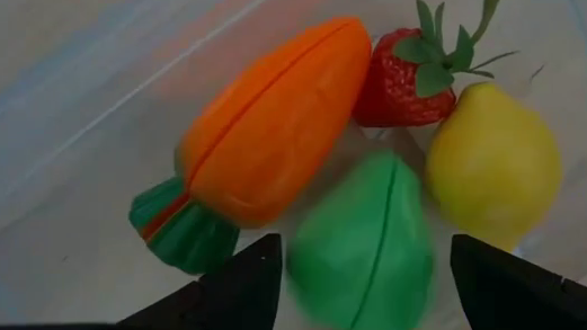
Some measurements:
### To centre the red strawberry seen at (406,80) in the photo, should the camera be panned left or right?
Right

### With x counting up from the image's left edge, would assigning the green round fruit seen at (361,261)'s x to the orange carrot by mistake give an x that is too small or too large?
Too large

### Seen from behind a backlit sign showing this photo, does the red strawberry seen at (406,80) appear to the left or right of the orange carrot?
Left

